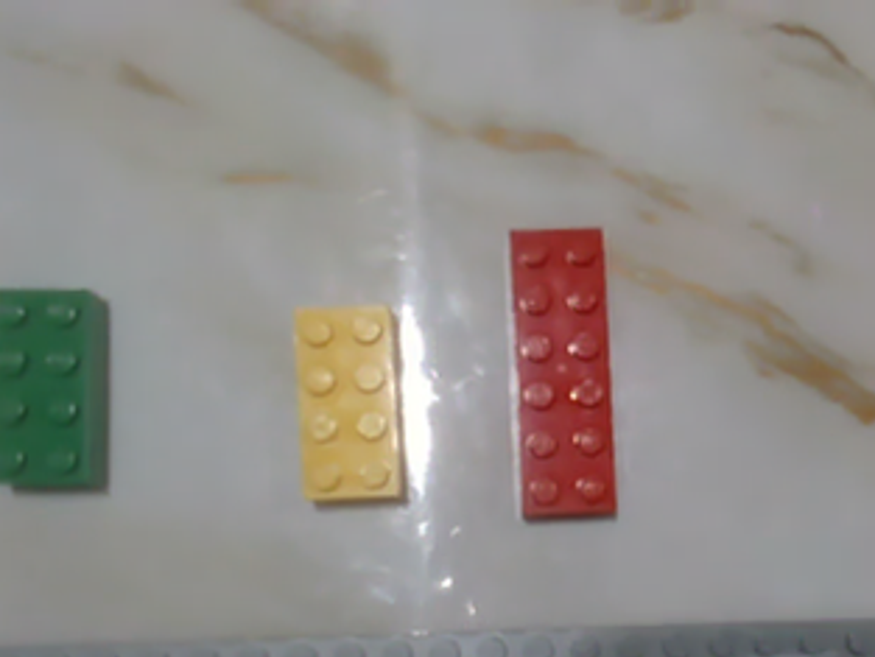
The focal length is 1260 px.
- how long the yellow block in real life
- 32 millimetres.
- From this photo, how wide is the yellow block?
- 16 millimetres.
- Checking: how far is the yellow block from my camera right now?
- 211 millimetres.
